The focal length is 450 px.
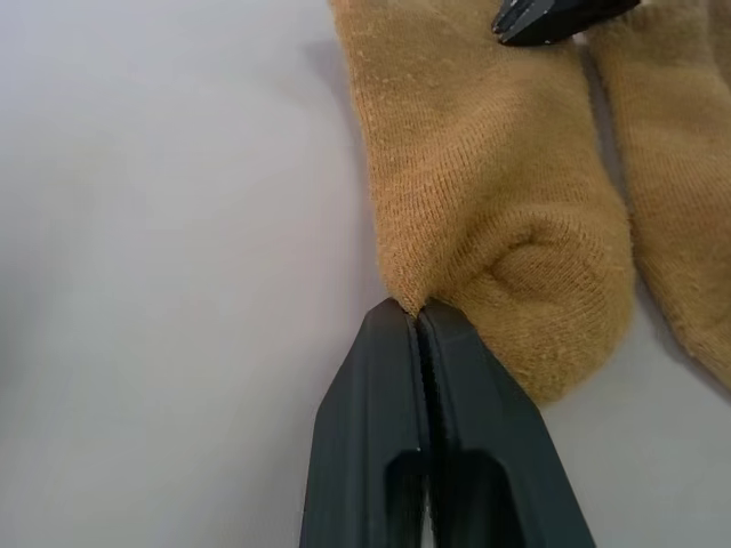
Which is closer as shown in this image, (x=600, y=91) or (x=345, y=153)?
(x=345, y=153)

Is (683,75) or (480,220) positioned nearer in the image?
(480,220)

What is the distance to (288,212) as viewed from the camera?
11.2 centimetres

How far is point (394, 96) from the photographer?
0.123 meters

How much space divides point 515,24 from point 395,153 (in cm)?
7.2

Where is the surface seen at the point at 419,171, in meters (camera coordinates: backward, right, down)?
(-0.107, 0.012, -0.025)

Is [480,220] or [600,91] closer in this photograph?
[480,220]

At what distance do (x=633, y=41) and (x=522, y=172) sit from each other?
0.091 meters

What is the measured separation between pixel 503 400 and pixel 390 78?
9.5cm

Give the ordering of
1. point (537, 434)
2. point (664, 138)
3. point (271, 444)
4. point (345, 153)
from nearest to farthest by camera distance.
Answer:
1. point (537, 434)
2. point (271, 444)
3. point (345, 153)
4. point (664, 138)

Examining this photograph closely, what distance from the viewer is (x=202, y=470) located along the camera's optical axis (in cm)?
8.3

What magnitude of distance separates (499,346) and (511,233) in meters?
0.026

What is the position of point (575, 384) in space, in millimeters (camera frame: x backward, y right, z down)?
(-94, 43, 23)

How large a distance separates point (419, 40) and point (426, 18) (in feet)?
0.034

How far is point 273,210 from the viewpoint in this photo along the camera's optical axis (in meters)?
0.112

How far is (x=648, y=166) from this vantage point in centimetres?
13.8

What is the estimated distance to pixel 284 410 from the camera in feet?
0.292

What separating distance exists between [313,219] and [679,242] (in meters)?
0.098

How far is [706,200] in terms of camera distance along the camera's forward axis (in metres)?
0.124

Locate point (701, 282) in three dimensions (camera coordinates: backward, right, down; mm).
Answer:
(-114, 85, 1)

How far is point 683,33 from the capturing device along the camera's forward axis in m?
0.155

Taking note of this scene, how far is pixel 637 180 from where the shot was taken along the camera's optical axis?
13.6 centimetres

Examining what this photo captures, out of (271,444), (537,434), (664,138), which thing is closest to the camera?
(537,434)
